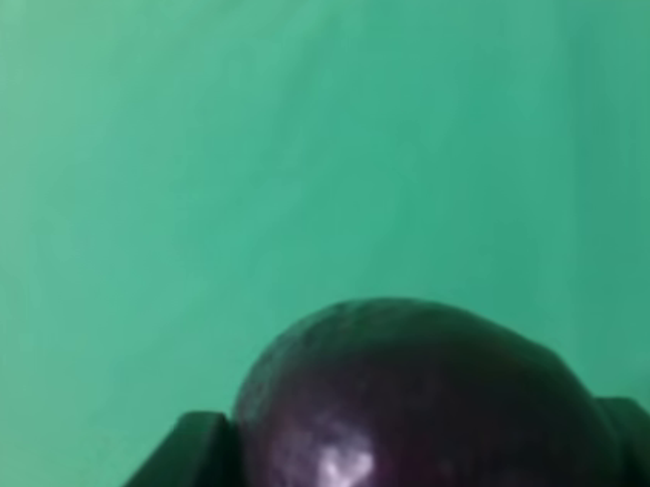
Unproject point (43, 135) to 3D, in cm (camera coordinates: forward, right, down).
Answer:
(49.0, -14.6, -5.6)

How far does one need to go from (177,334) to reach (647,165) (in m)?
0.221

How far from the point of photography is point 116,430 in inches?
17.19

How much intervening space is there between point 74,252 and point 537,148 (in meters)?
0.254

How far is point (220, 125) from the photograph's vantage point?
1.330 feet

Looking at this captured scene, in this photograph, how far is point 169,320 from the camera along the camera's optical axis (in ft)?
1.373

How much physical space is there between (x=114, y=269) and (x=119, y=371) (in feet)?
0.156

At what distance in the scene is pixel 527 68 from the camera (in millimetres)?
312

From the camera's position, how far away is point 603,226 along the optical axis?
29.1 centimetres

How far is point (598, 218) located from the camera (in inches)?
11.50

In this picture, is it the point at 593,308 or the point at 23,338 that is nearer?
the point at 593,308

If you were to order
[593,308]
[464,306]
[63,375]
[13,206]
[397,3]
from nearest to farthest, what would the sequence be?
[593,308]
[464,306]
[397,3]
[63,375]
[13,206]

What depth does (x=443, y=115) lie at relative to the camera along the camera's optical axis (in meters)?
0.332

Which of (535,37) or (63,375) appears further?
(63,375)

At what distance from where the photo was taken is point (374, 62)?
1.159ft

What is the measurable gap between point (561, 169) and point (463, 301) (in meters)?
0.057

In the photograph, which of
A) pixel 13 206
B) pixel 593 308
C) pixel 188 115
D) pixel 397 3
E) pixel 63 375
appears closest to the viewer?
pixel 593 308

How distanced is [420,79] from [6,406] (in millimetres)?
291

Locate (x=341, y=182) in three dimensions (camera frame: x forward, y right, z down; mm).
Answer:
(360, 7, -24)

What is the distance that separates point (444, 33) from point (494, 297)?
98 millimetres

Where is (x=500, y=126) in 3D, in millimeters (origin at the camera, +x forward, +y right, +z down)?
(317, 61, -40)

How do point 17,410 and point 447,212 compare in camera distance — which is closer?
point 447,212

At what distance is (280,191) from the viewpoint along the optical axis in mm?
380
